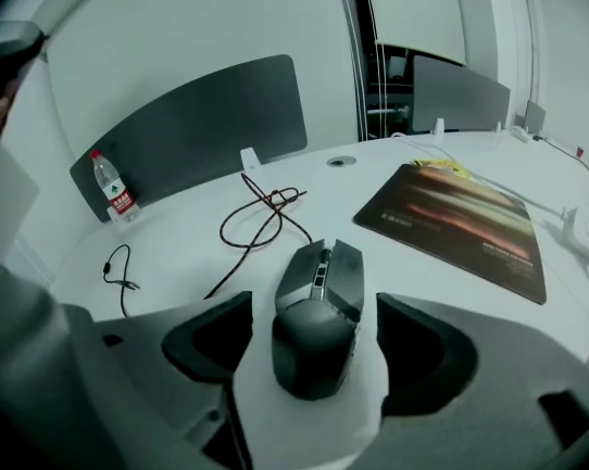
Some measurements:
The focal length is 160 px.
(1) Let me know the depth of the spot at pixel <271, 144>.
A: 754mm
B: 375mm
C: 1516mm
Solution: B
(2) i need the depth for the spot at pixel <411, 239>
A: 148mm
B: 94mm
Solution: A
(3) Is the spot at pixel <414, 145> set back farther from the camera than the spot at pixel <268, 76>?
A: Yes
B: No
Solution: A
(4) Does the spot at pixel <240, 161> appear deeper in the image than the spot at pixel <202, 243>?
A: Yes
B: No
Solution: A
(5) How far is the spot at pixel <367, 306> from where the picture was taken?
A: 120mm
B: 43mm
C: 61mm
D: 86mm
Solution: A
